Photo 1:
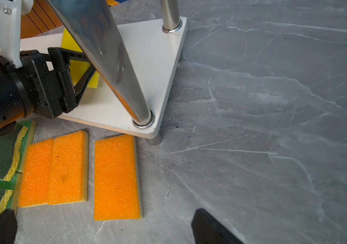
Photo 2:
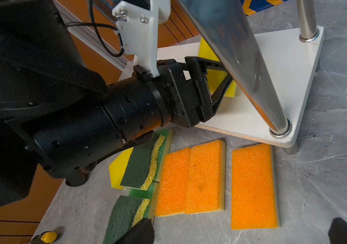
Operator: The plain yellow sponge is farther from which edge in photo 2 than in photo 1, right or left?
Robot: left
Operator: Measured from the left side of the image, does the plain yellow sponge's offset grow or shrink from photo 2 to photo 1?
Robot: shrink
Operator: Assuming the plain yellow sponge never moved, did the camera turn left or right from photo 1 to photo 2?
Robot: left
